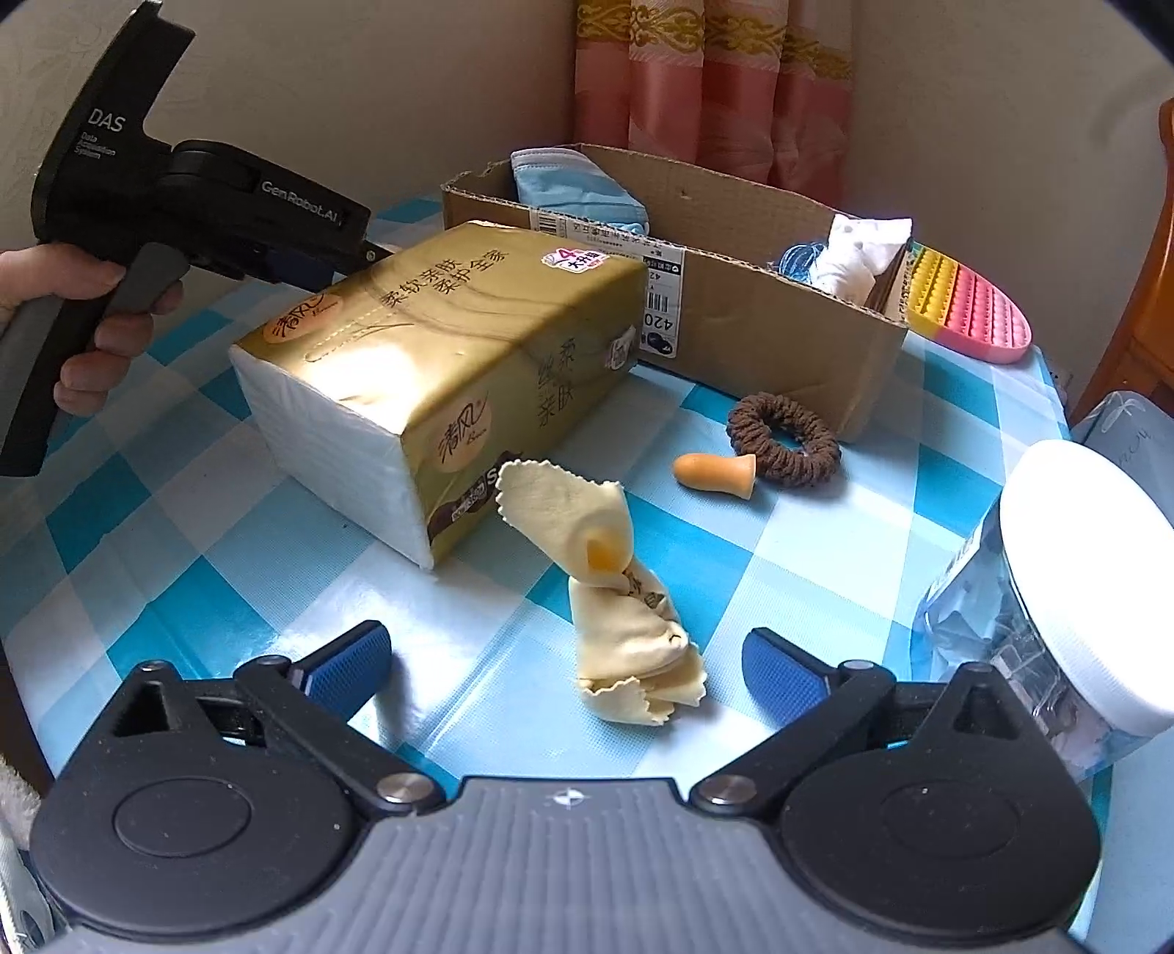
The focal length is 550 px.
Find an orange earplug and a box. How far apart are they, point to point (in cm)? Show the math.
Orange earplug: at (716, 470), depth ~ 19.1 cm
Box: at (764, 323), depth ~ 20.3 cm
Offset in the image plane ~ 6.6 cm
Depth offset = 20.3 - 19.1 = 1.2 cm
Distance = sqrt(offset in the image plane**2 + depth offset**2) = sqrt(6.6**2 + 1.2**2) = 6.7 cm
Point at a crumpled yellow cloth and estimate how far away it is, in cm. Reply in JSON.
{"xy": [624, 588], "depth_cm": 12.2}
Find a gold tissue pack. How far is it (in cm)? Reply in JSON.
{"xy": [441, 368], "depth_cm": 14.5}
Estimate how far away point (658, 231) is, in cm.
32.4
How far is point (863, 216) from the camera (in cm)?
85.3
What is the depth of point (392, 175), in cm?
40.8
